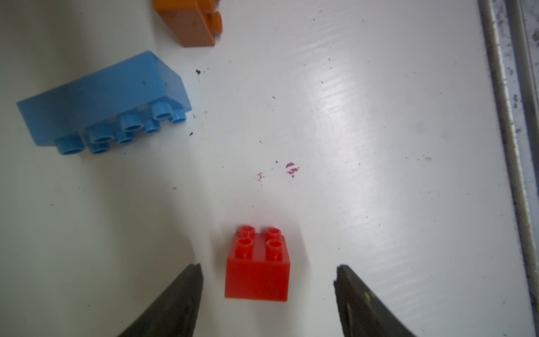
Query: If you subtract the horizontal image position of the red lego brick at (257, 268) from that of the long blue brick at (102, 108), measured from the left edge, is the result positive?
(A) no
(B) yes
Result: A
Query: Suppose I rotate this shot 90° counterclockwise to make it portrait. Will the long blue brick at (102, 108) sit lower or higher in the frame than the red lego brick at (257, 268)?
(A) lower
(B) higher
Result: A
